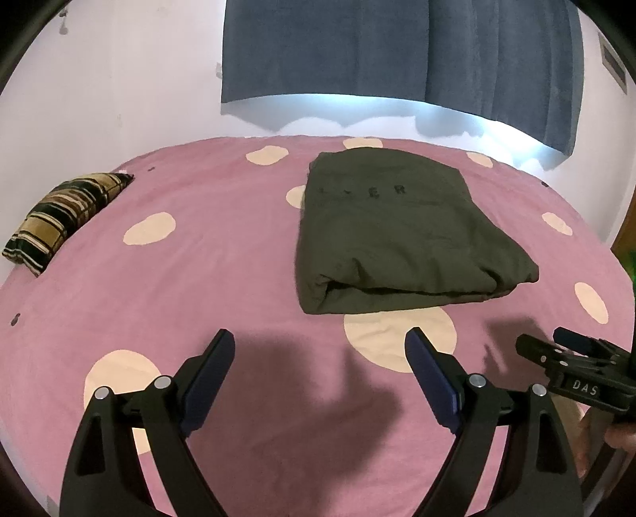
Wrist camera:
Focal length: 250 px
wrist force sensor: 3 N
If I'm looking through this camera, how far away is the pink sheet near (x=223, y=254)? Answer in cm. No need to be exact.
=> 27
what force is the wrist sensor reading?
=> 3 N
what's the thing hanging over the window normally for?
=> blocking light and giving privacy
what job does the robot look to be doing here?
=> It looks like it's folding or handling a piece of dark green fabric.
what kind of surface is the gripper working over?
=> It's a bed covered with a pink sheet that has cream spots.
